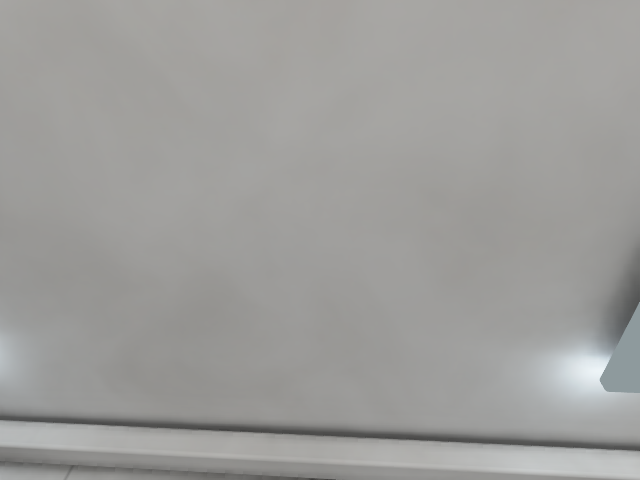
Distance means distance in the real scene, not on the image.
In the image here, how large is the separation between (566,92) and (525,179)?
132mm

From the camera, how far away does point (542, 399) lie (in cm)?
92.5

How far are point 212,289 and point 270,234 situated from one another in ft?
0.582

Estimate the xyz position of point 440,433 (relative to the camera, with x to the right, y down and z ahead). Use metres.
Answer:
(0.290, 0.465, 1.015)

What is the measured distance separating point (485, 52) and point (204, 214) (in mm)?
490

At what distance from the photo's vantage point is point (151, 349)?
0.916m

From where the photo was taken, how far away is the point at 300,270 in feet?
2.535

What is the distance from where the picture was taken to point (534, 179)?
648 millimetres

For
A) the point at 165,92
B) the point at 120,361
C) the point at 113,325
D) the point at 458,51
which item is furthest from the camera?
the point at 120,361

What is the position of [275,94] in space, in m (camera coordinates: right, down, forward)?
(-0.064, -0.208, 0.603)

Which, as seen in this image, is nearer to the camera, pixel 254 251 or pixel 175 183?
pixel 175 183

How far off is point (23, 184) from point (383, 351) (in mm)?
727

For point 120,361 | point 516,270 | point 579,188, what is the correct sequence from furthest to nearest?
point 120,361 > point 516,270 > point 579,188

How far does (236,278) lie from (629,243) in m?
0.679

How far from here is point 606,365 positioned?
0.856 metres

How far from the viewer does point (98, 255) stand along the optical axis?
0.783 metres

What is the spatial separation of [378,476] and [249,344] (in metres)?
0.450

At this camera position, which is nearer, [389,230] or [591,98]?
[591,98]

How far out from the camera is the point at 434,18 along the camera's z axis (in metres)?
0.539

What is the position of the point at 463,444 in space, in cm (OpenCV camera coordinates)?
(34.0, 48.4, 100.0)

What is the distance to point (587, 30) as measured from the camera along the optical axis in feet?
1.756

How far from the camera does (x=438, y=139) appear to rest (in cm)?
62.4
